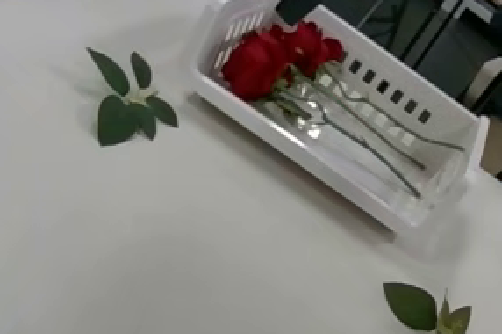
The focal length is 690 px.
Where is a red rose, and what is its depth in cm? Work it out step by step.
Location: (257, 65)
Edges: (239, 43), (278, 81)
Apparent size = √((278 - 239)² + (81 - 43)²) = 54 px
True size ≈ 7.0 cm
Depth = focal length · true size / apparent size = 690 · 7.0 / 54 = 89.4 cm
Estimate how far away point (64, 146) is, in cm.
64.7
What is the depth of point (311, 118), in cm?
95.2
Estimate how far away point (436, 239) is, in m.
0.921
